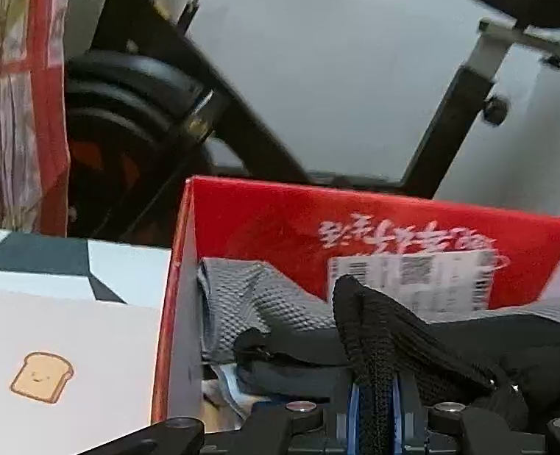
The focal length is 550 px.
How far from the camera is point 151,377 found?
375 mm

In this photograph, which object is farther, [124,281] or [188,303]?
[124,281]

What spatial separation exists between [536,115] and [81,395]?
110.8 centimetres

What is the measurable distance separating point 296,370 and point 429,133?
70.7 centimetres

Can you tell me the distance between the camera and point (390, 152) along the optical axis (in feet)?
3.988

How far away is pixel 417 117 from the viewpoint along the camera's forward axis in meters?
1.176

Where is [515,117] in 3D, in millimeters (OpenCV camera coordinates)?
(539, -261, 1177)

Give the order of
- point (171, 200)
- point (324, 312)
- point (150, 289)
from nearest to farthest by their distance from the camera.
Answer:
1. point (324, 312)
2. point (150, 289)
3. point (171, 200)

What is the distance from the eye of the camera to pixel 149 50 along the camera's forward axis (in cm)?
85.1

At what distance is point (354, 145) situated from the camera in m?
1.209

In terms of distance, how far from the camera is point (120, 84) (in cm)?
85.7

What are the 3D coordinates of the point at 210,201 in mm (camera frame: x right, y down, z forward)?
(-46, -18, 366)

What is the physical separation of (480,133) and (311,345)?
1.039 m

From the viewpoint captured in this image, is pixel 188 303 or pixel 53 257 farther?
pixel 53 257

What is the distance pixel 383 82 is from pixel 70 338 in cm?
92.9

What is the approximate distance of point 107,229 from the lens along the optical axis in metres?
0.963

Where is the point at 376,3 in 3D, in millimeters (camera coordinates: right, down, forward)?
(187, -470, 1069)

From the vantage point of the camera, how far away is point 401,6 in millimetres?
1070

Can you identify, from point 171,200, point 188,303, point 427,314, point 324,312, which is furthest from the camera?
point 171,200

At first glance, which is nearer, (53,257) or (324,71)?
(53,257)

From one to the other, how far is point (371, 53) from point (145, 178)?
543 millimetres

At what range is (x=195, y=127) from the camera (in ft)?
2.885

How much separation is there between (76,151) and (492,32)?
2.395 ft
